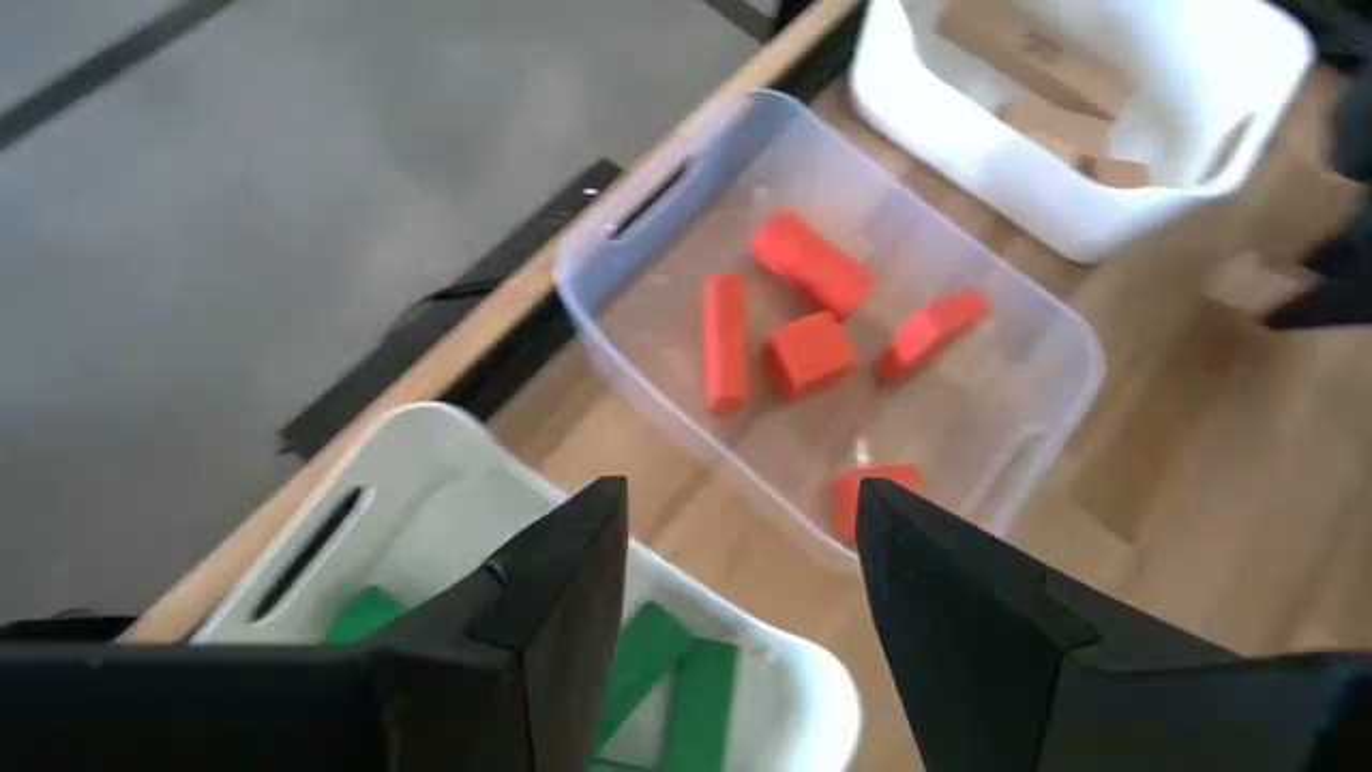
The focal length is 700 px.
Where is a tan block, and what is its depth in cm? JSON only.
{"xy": [1002, 35], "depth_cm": 42.4}
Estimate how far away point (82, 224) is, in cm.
127.4
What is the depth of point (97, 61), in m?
1.390
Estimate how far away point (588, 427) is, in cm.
33.4
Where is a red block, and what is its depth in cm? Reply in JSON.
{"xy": [807, 354], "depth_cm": 32.1}
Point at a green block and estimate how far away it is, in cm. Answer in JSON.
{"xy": [708, 667], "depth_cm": 28.7}
